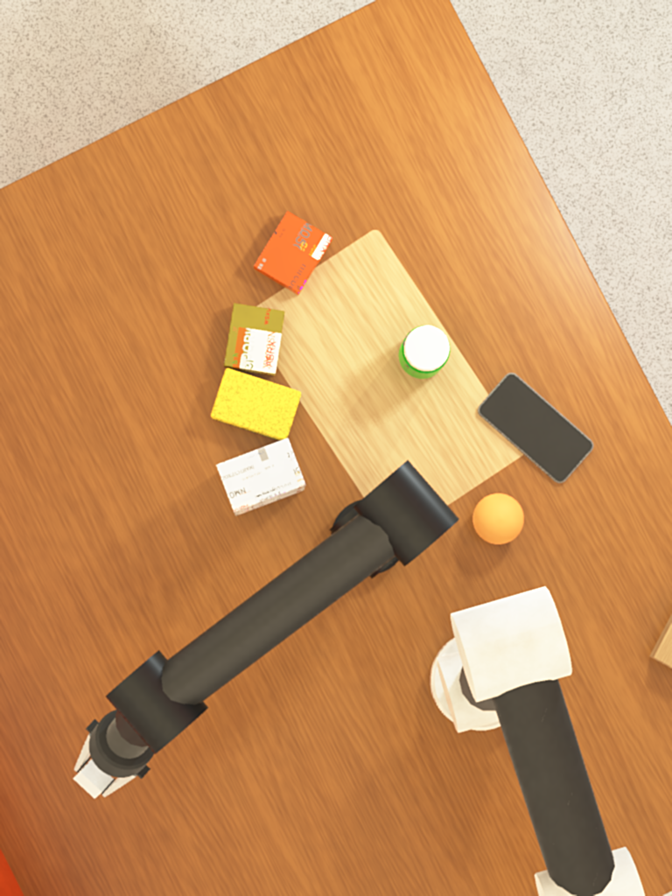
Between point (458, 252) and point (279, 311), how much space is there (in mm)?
254

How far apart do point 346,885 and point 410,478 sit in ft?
2.847

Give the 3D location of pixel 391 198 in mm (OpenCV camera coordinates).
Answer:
(74, -334, 3256)

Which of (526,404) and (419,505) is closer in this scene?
(419,505)

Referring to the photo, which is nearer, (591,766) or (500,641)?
(500,641)

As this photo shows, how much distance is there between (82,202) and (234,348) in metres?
0.285

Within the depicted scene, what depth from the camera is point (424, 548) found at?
2515 millimetres

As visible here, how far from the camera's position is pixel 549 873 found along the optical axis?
8.920ft

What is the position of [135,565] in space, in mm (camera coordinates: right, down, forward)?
(-265, 155, 3217)

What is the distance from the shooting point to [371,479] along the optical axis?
323.3 cm

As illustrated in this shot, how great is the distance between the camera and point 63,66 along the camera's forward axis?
4.028 metres

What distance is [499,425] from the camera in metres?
3.233

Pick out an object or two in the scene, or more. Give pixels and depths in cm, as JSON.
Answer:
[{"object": "jar", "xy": [423, 352], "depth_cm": 313.9}, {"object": "box", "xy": [254, 339], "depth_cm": 321.3}]

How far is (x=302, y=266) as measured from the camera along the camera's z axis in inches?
126.76

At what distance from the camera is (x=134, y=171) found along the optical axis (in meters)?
3.248

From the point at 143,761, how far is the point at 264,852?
508mm

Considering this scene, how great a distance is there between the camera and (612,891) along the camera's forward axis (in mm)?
2698

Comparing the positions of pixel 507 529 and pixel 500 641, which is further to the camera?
pixel 507 529
